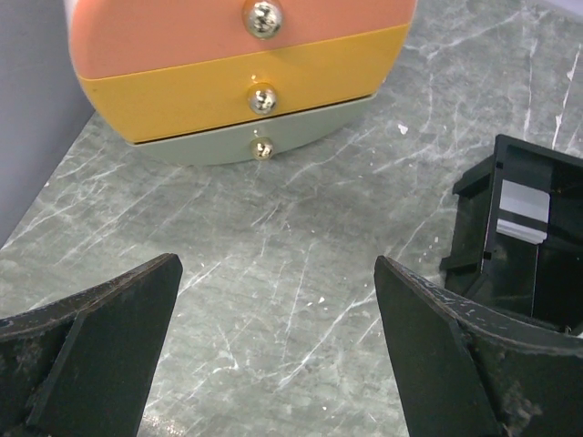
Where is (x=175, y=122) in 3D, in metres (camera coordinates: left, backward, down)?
(0.088, -0.271, -0.075)

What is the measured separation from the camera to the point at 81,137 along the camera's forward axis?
38.6 centimetres

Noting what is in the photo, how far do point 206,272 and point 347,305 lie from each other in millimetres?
148

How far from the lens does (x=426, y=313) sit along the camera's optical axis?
0.105 m

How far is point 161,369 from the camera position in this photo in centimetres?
33.7

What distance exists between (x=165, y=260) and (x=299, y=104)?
198 millimetres

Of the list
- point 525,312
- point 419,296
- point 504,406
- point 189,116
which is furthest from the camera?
point 525,312

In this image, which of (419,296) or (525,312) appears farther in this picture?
(525,312)

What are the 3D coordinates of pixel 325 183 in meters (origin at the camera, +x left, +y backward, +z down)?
(-0.039, -0.397, -0.042)

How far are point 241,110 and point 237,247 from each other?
147 mm

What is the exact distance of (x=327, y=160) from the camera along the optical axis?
0.403 metres

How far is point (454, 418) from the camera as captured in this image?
0.290ft

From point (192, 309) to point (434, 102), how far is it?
14.49 inches

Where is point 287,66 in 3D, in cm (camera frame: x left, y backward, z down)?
(0.2, -24.6, -10.6)

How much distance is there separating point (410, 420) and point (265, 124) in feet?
0.822

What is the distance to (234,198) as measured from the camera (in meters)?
0.383

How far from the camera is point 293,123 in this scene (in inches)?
12.61

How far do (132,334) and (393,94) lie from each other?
41.2cm

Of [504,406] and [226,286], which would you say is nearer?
[504,406]

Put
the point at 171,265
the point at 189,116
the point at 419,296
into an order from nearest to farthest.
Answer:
1. the point at 419,296
2. the point at 171,265
3. the point at 189,116

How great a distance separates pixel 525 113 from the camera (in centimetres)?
44.3

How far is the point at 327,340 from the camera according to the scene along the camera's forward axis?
0.357 m
